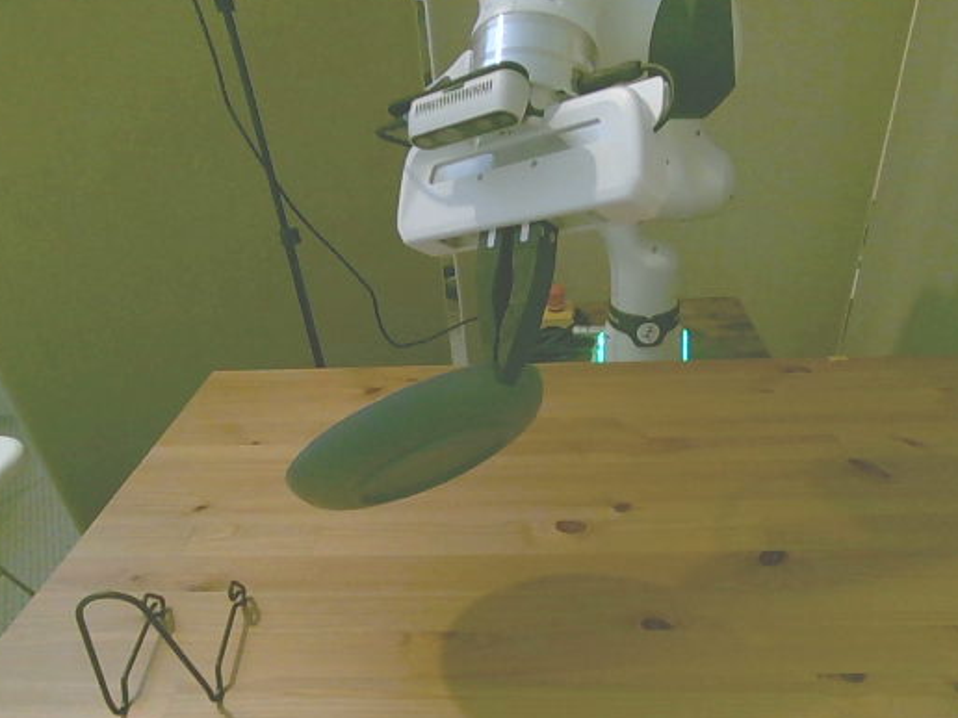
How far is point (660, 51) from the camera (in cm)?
50.3
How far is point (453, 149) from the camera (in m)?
0.487
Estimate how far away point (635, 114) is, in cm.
40.5
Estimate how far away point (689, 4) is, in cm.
49.1
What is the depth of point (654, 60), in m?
0.507
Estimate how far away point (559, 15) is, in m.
0.443
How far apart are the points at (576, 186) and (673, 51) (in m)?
0.160
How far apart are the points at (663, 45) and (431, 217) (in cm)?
20.4
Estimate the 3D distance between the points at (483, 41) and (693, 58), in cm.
15.2
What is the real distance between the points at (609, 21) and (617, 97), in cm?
13.9
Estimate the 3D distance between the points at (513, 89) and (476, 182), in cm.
6.1
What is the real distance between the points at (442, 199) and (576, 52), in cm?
12.6
